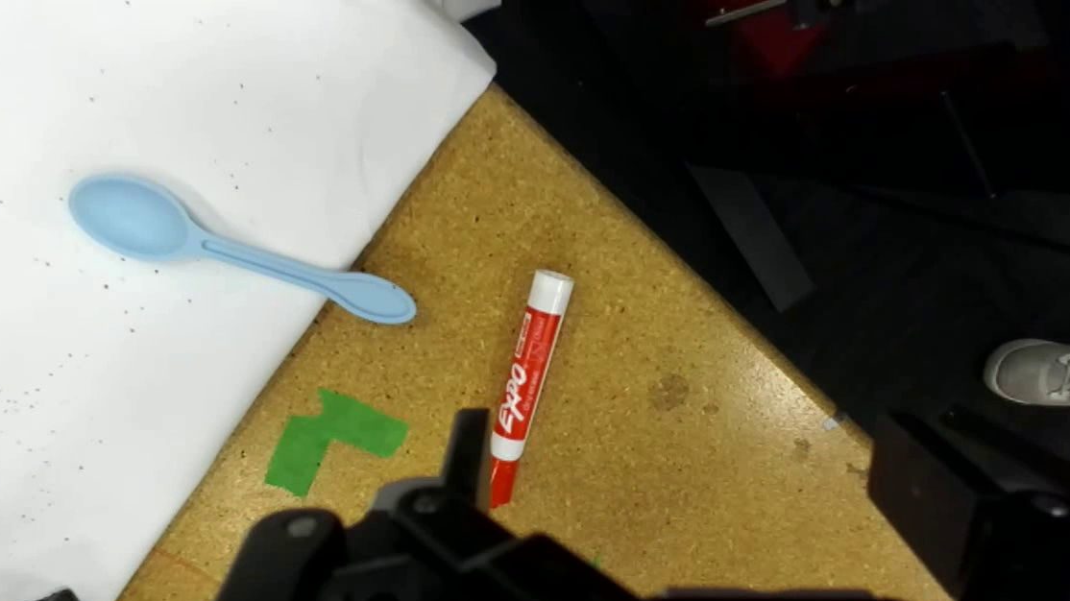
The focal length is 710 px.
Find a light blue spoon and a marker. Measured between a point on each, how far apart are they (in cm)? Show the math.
Light blue spoon: at (136, 217), depth ≈ 29.0 cm
Marker: at (528, 371), depth ≈ 31.3 cm
Gap across the image ≈ 17.2 cm
Depth gap = 31.3 − 29.0 = 2.3 cm
Total distance = √(gap across the image² + depth gap²) = √(17.2² + 2.3²) = 17.4 cm
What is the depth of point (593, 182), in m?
0.314
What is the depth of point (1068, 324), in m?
1.164
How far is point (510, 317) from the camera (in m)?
0.325
